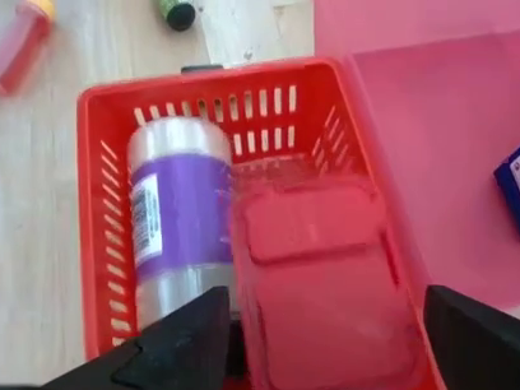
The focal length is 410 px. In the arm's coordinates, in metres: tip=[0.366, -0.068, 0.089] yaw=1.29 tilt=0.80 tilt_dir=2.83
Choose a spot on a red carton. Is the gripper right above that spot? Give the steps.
Red carton: pixel (315, 287)
Where the gripper would land: (323, 307)
Error right in the picture ≈ -0.002 m
Error up in the picture ≈ 0.006 m
Picture right, in the arm's axes = (cos(yaw), sin(yaw)) = (cos(1.29), sin(1.29)) = (0.277, 0.961)
Picture up, in the arm's axes = (-sin(yaw), cos(yaw)) = (-0.961, 0.277)
Move = error right × picture right + error up × picture up = -0.002 × (0.277, 0.961) + 0.006 × (-0.961, 0.277) = (-0.006, 0.000) m
Target = tip + move = (0.366, -0.068) + (-0.006, 0.000) = (0.360, -0.068) m
Distance to move = √((-0.006)² + 0.000²) = 0.006 m
Lined up (within 0.02 m)? 0.006 < 0.02, so yes
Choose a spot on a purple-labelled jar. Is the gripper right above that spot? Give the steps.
Purple-labelled jar: pixel (176, 203)
Where the gripper would land: (323, 307)
Error right in the picture ≈ -0.052 m
Error up in the picture ≈ 0.051 m
Picture right, in the arm's axes = (cos(yaw), sin(yaw)) = (cos(1.29), sin(1.29)) = (0.277, 0.961)
Picture up, in the arm's axes = (-sin(yaw), cos(yaw)) = (-0.961, 0.277)
Move = error right × picture right + error up × picture up = -0.052 × (0.277, 0.961) + 0.051 × (-0.961, 0.277) = (-0.063, -0.036) m
Target = tip + move = (0.366, -0.068) + (-0.063, -0.036) = (0.303, -0.104) m
Distance to move = √((-0.063)² + (-0.036)²) = 0.073 m
Lined up (within 0.02 m)? 0.073 ≥ 0.02, so no
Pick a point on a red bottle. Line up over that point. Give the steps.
Red bottle: pixel (10, 46)
Where the gripper would land: (323, 307)
Error right in the picture ≈ -0.165 m
Error up in the picture ≈ 0.165 m
Picture right, in the arm's axes = (cos(yaw), sin(yaw)) = (cos(1.29), sin(1.29)) = (0.277, 0.961)
Picture up, in the arm's axes = (-sin(yaw), cos(yaw)) = (-0.961, 0.277)
Move = error right × picture right + error up × picture up = -0.165 × (0.277, 0.961) + 0.165 × (-0.961, 0.277) = (-0.204, -0.113) m
Target = tip + move = (0.366, -0.068) + (-0.204, -0.113) = (0.162, -0.181) m
Distance to move = √((-0.204)² + (-0.113)²) = 0.233 m
Lined up before moving (within 0.02 m)? 0.233 ≥ 0.02, so no
